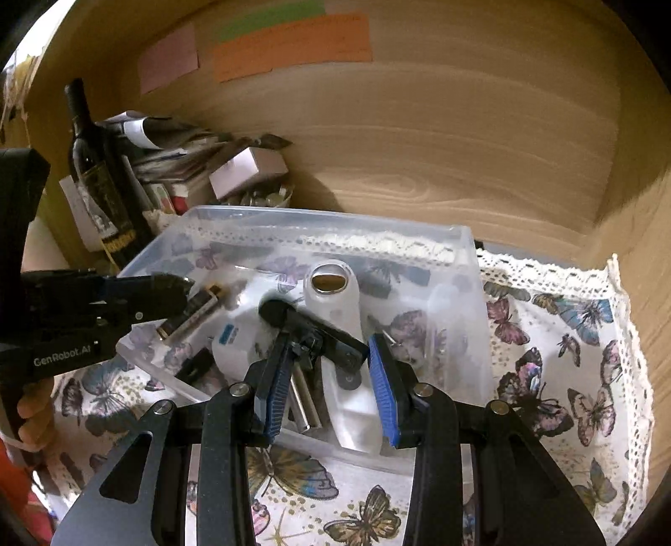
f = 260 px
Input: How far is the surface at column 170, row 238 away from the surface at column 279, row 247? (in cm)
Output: 12.0 cm.
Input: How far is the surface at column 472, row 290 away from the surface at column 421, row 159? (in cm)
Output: 19.4 cm.
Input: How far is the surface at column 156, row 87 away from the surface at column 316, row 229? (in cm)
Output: 38.6 cm.
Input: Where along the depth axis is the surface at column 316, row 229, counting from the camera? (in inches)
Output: 8.5 in.
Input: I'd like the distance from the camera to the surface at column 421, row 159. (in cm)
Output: 25.7 cm.
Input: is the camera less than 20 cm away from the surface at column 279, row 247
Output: No.
